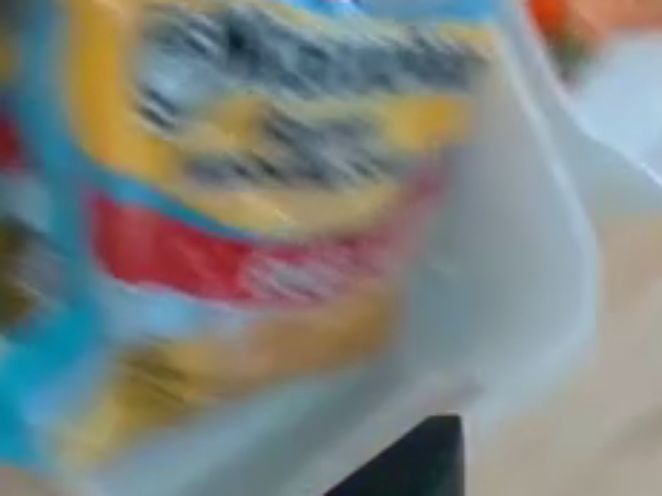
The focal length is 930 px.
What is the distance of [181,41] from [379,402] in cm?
16.1

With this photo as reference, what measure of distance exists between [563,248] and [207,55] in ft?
0.382

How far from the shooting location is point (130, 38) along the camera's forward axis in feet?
0.559

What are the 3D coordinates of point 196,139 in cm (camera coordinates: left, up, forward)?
(2.4, 2.0, 18.1)

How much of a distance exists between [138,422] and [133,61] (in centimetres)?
7.2

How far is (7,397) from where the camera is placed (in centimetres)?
19.2

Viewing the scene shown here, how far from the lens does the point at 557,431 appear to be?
0.339 meters

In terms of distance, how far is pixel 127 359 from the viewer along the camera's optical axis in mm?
188

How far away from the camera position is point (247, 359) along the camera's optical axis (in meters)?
0.211

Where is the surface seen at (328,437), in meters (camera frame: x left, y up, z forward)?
(0.000, -0.059, 0.292)

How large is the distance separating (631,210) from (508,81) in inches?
3.19

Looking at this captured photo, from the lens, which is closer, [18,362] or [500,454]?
[18,362]

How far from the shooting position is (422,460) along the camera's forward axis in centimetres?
9.1

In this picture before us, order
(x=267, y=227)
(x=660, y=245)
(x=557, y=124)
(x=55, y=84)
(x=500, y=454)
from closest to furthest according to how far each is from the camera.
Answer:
(x=55, y=84) → (x=267, y=227) → (x=557, y=124) → (x=500, y=454) → (x=660, y=245)

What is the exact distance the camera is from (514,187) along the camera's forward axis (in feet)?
0.841

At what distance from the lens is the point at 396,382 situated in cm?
30.8

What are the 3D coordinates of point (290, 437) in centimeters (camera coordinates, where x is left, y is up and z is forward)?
(1.1, -5.7, 28.4)

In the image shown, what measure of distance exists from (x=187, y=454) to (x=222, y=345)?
75 mm

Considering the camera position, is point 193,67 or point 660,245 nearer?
point 193,67

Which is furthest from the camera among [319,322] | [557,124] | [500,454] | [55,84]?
[500,454]

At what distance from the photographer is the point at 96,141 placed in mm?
173

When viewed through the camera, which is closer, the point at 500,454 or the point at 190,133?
the point at 190,133

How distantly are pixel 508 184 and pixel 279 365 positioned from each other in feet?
0.276
